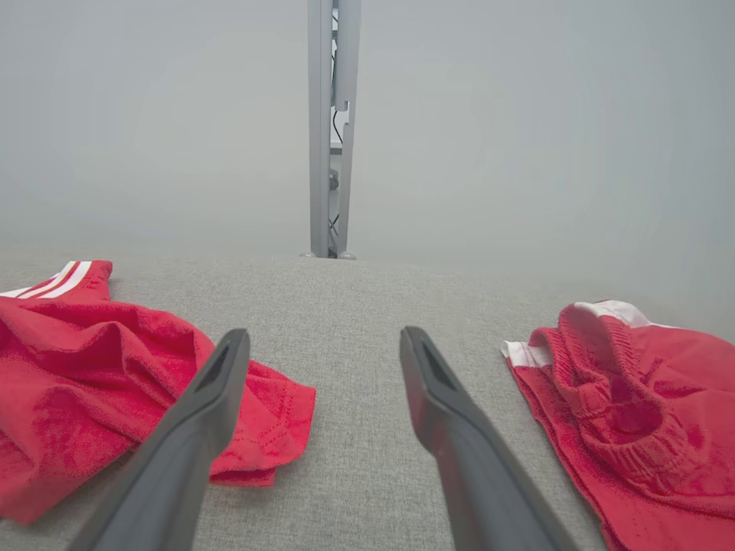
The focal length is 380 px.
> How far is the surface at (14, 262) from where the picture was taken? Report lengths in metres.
Its depth is about 0.352 metres.
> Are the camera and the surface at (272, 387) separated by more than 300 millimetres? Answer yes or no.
No.
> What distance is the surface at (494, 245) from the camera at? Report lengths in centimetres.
It's 72.5 centimetres away.
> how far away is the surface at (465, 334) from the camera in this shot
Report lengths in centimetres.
It's about 30.7 centimetres away.
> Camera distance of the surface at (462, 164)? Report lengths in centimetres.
Approximately 66.5 centimetres.
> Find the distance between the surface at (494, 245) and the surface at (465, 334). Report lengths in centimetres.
Straight line: 45.5 centimetres.
